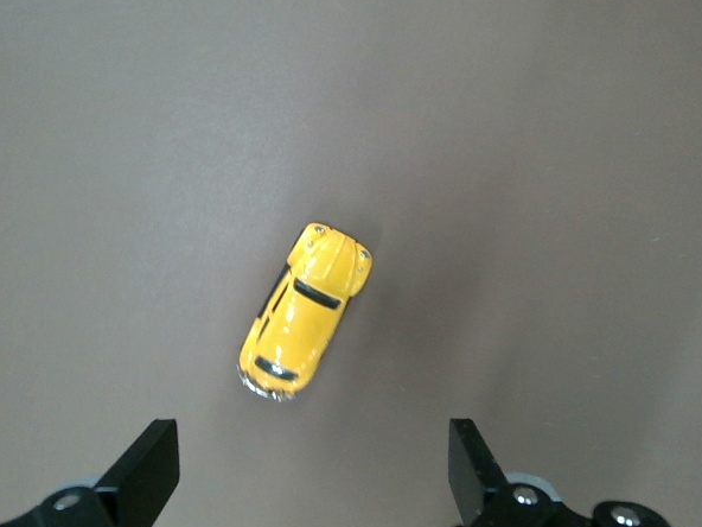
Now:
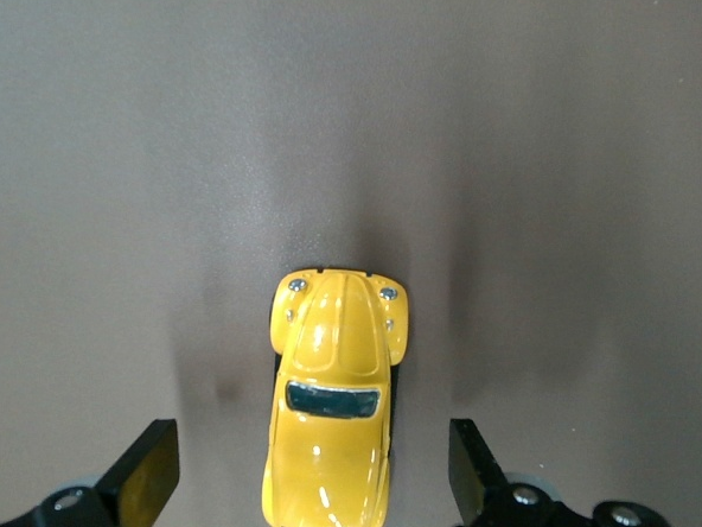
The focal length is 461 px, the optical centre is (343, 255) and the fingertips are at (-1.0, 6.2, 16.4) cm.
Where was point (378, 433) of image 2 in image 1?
[333, 321]
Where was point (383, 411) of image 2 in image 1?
[339, 312]
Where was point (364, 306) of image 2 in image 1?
[350, 256]
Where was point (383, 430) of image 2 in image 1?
[336, 322]
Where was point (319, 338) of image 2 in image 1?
[320, 262]
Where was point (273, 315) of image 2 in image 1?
[298, 241]
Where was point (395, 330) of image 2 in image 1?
[360, 275]
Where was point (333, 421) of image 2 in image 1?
[315, 304]
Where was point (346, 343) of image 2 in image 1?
[334, 271]
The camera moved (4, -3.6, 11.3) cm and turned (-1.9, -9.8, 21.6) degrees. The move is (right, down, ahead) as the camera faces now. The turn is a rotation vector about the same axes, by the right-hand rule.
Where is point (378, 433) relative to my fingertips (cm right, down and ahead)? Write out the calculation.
Same point in image 1: (333, 321)
Lens distortion: small
Without the rotation = (333, 321) rotated by (1.9, 9.8, -21.6) degrees = (433, 291)
Shift in y = 291 - 433 = -142 px
Pixels from centre = 291 - 255 = 36 px
Depth = (focal length · move down - pixels from centre · move ahead) / shift = (461 · (-3.6) - 36 · 11.3) / (-142) = (-1659.6 - 406.8) / (-142) = -2066.4 / (-142) = 14.6 cm
Right of the camera = (x - centre x) · depth / focal length = (378 - 343) · 14.6 / 461 = 1.1 cm
Down from the camera = (y - centre y) · depth / focal length = (433 - 255) · 14.6 / 461 = 5.6 cm
From the fingertips = (right, down, depth) - fingertips = (1.1, 5.6, 14.6) - (-1.0, 6.2, 16.4) = (2.1, -0.6, -1.8) cm
Between the fingers? maybe
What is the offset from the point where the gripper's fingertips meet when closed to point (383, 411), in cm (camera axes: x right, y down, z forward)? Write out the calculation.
Same point in image 1: (339, 312)
Lens distortion: small
Without the rotation = (339, 312) rotated by (1.9, 9.8, -21.6) degrees = (435, 280)
Shift in y = 280 - 411 = -131 px
Pixels from centre = 280 - 255 = 25 px
Depth = (focal length · move down - pixels from centre · move ahead) / shift = (461 · (-3.6) - 25 · 11.3) / (-131) = (-1659.6 - 282.5) / (-131) = -1942.1 / (-131) = 14.8 cm
Right of the camera = (x - centre x) · depth / focal length = (383 - 343) · 14.8 / 461 = 1.3 cm
Down from the camera = (y - centre y) · depth / focal length = (411 - 255) · 14.8 / 461 = 5.0 cm
From the fingertips = (right, down, depth) - fingertips = (1.3, 5.0, 14.8) - (-1.0, 6.2, 16.4) = (2.3, -1.2, -1.6) cm
Between the fingers? maybe
